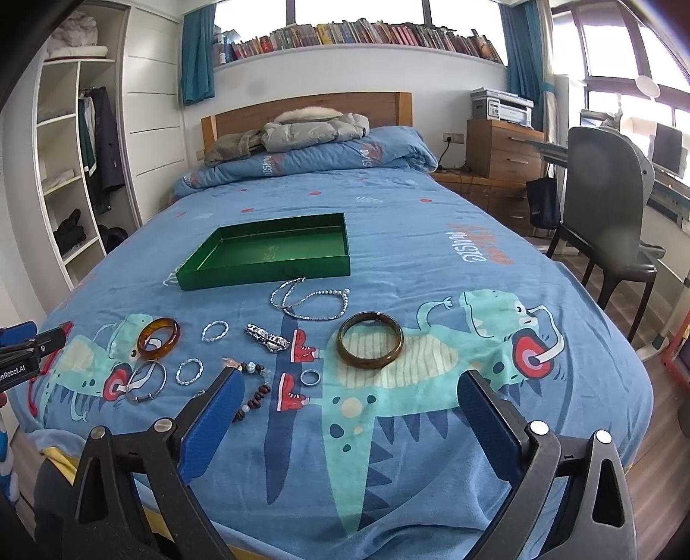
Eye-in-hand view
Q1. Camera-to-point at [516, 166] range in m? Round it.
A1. 1.4 m.

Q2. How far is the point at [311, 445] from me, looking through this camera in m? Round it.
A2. 0.2 m.

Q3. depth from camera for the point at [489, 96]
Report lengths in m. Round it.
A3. 1.3 m.

